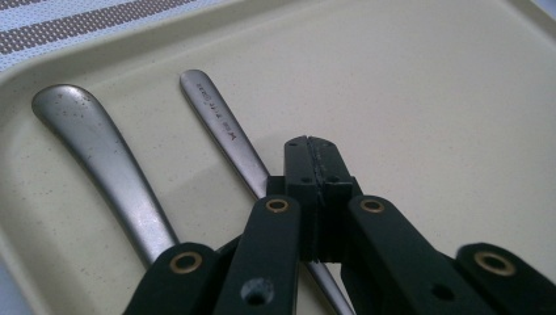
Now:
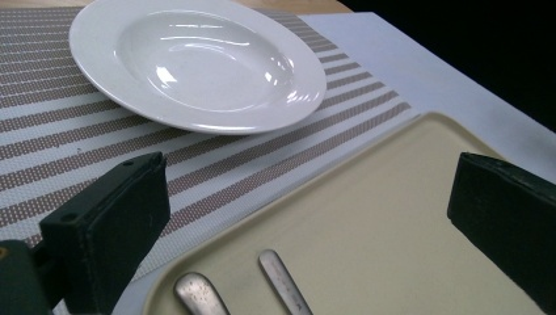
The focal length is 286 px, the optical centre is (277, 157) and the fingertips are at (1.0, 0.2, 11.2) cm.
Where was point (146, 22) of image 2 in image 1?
out of view
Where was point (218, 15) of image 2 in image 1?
out of view
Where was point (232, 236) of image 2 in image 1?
[139, 50]
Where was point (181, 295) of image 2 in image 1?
[43, 110]
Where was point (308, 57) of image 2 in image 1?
out of view
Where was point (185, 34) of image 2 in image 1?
out of view
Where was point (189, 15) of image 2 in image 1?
out of view
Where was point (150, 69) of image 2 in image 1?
out of view
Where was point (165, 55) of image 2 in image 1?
out of view
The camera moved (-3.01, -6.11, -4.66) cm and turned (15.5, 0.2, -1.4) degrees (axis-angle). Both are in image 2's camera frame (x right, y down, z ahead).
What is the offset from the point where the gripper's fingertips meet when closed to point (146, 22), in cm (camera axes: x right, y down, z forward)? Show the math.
Match in image 1: out of view, so can't triangulate
Estimated depth ≈ 26.3 cm
Right of the camera ≈ -12.3 cm
Down from the camera ≈ -12.5 cm
Offset = (right, down, depth) - fingertips = (-12.3, -12.5, 26.3) - (1.0, 0.2, 11.2) = (-13.3, -12.7, 15.1) cm
Between the fingers? no
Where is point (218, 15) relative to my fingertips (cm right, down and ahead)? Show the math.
Match in image 1: out of view, so can't triangulate
Estimated depth ≈ 30.9 cm
Right of the camera ≈ -6.5 cm
Down from the camera ≈ -15.5 cm
Offset = (right, down, depth) - fingertips = (-6.5, -15.5, 30.9) - (1.0, 0.2, 11.2) = (-7.5, -15.7, 19.7) cm
Between the fingers? no
